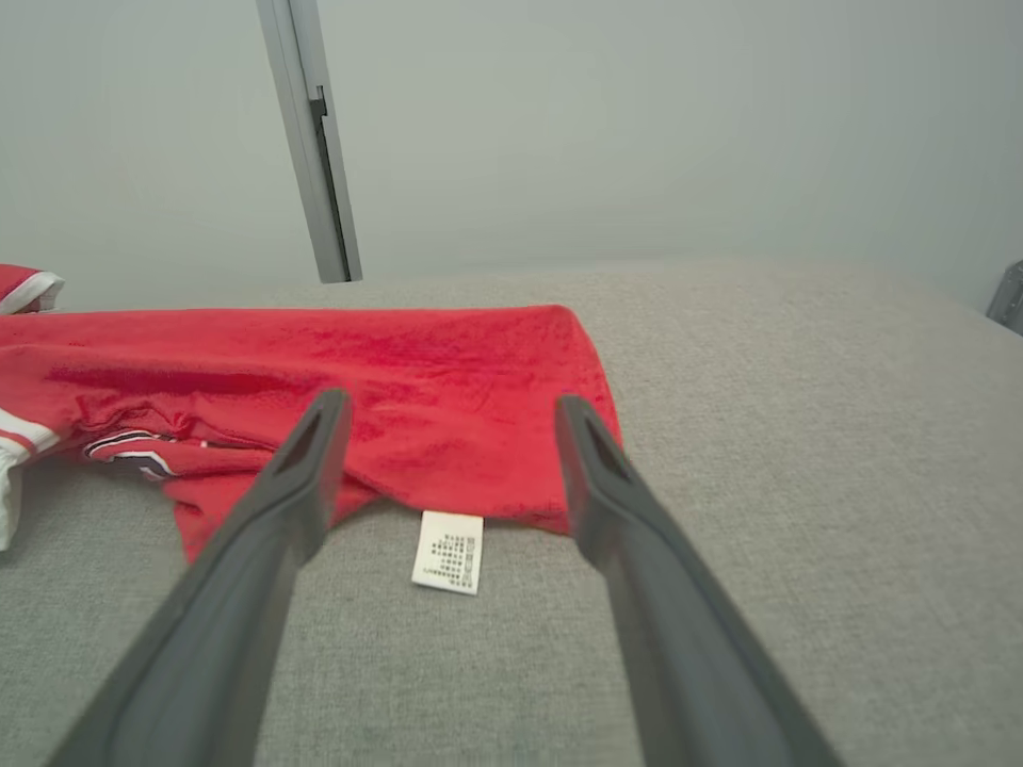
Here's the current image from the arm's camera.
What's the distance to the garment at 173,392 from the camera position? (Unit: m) ~0.245 metres
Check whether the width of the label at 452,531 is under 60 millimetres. yes
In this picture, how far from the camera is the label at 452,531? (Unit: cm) ~21.0 centimetres
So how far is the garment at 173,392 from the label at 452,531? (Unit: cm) ~14.6 centimetres
